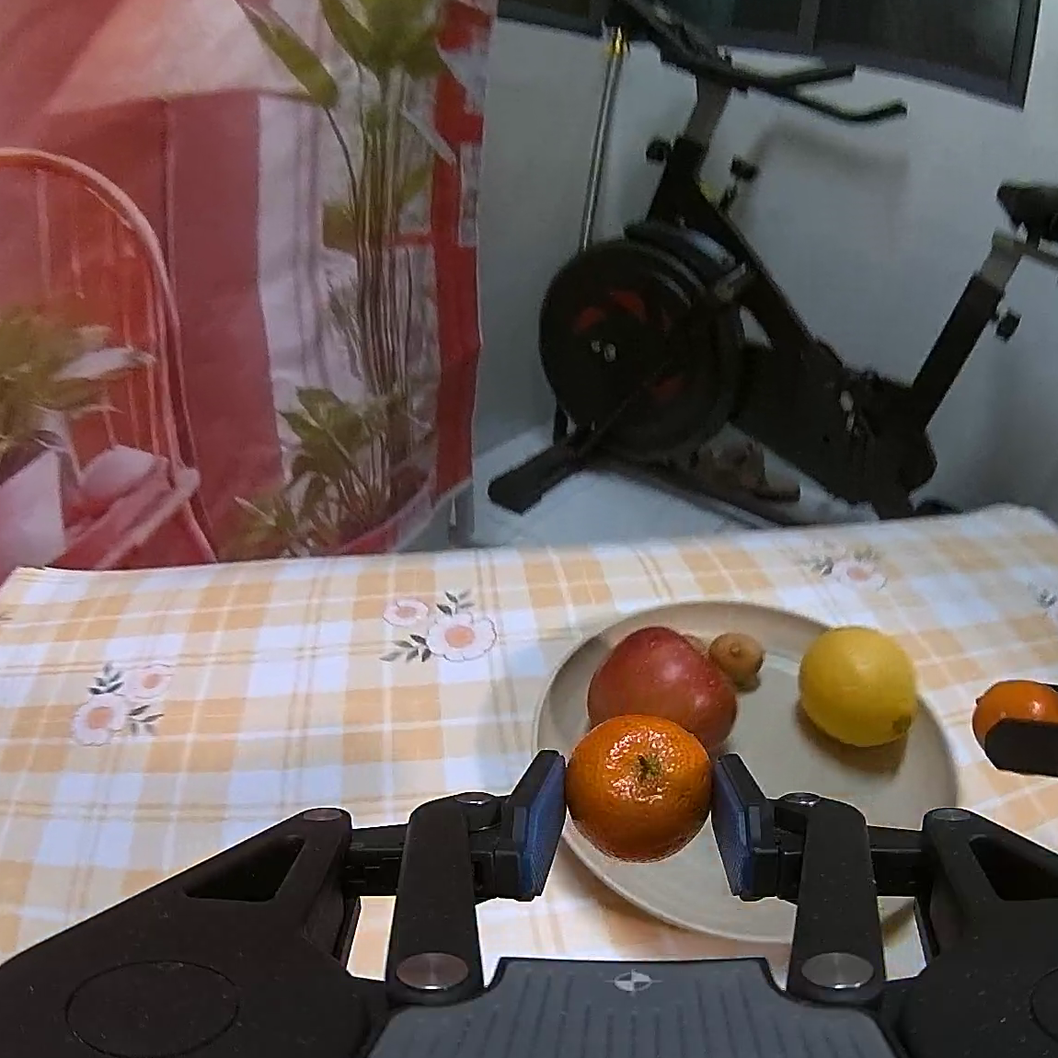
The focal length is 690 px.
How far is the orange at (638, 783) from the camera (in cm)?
15.1
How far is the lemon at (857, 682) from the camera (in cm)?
32.5
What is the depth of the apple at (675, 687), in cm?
29.4
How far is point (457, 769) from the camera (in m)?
0.30
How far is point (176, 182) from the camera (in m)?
0.40
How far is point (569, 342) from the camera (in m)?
1.38
